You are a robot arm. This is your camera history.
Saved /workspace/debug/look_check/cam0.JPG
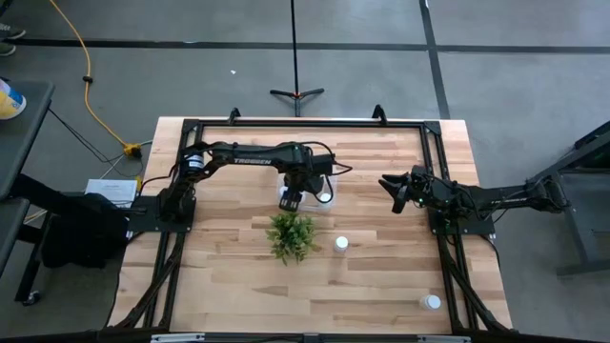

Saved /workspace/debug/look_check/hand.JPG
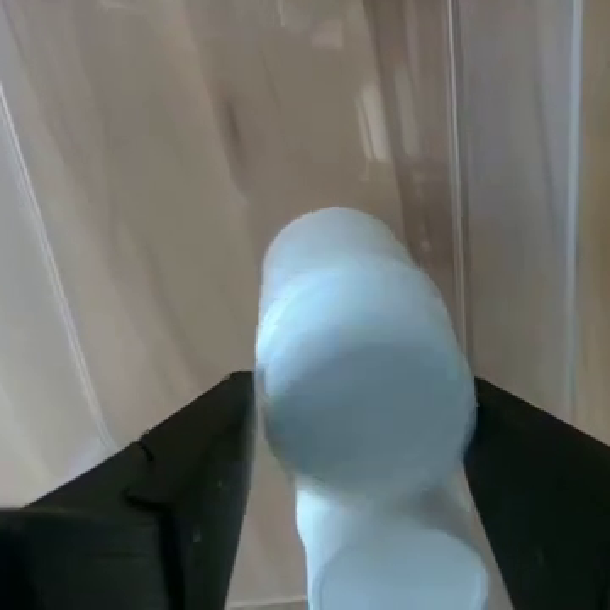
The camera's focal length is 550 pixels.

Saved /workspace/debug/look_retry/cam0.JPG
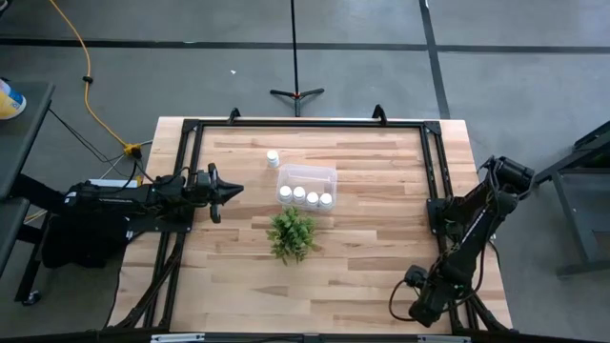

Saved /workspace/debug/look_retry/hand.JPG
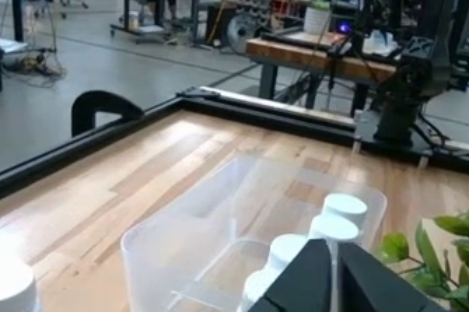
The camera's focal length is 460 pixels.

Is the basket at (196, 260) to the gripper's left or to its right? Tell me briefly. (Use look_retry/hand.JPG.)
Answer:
The basket at (196, 260)? left.
